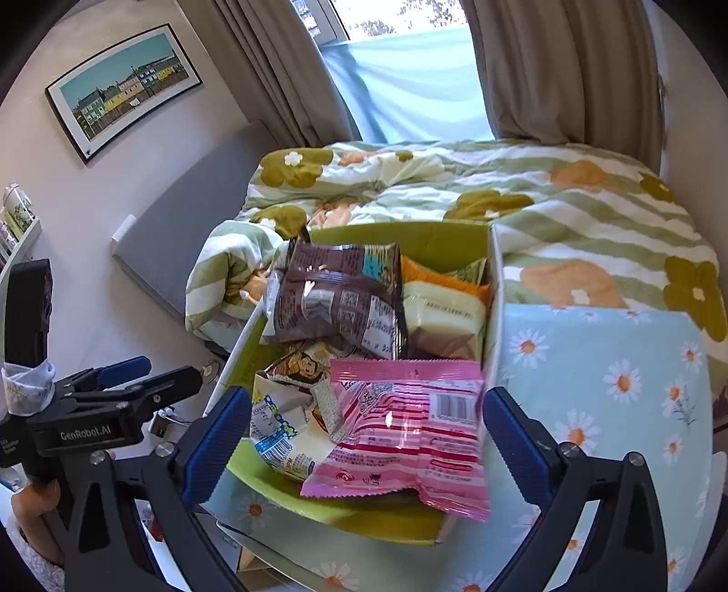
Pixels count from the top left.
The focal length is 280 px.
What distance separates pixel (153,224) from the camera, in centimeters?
94.0
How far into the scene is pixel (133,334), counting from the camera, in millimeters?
966
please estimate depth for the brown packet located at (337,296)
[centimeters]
22.9
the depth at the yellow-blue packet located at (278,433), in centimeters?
21.9
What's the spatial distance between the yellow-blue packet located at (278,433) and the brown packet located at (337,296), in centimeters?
13.0
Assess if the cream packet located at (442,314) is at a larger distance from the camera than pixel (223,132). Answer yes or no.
No.
